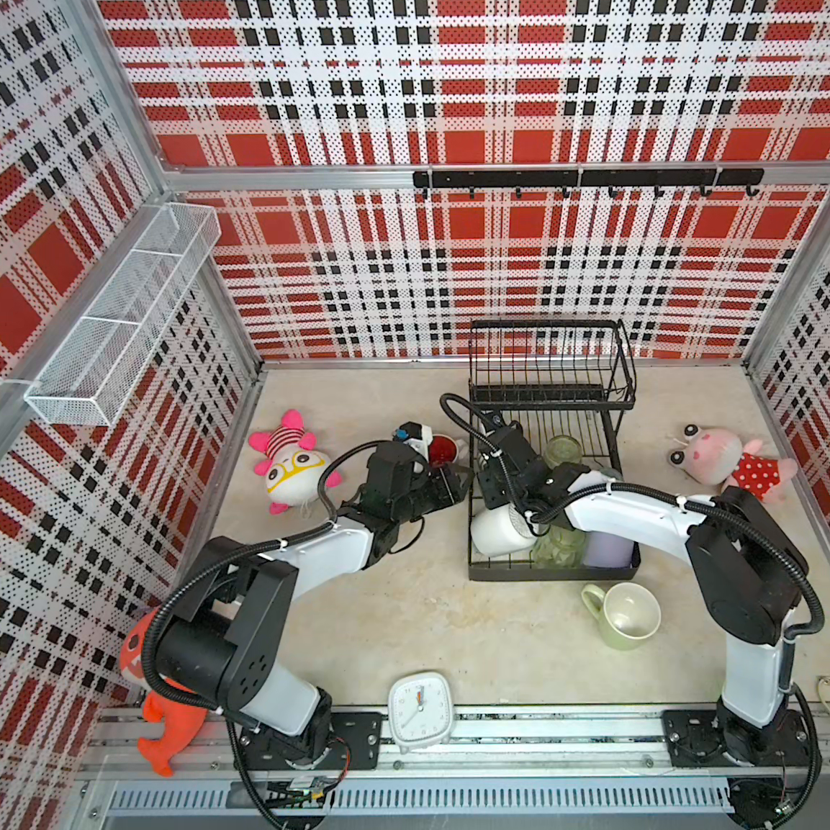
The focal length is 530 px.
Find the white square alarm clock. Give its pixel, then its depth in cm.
(420, 705), 75.4 cm
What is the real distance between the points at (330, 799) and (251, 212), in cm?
96.1
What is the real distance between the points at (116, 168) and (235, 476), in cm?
56.0
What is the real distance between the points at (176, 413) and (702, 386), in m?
1.10
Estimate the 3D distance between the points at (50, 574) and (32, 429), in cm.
19.2
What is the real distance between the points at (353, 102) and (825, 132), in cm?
77.4
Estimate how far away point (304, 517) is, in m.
0.98
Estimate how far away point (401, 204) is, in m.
0.98
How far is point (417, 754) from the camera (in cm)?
74.0
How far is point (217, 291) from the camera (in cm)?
108.6
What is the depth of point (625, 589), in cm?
79.3
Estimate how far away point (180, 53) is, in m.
0.78
